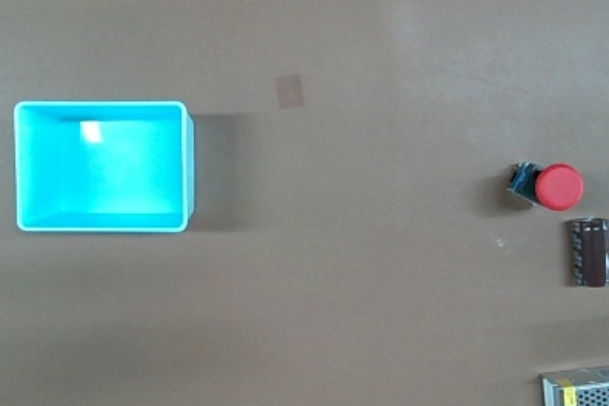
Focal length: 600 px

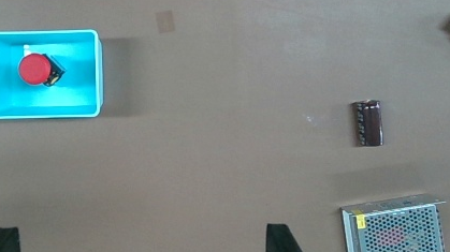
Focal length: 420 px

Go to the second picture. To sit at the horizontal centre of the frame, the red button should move right.
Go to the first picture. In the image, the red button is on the right.
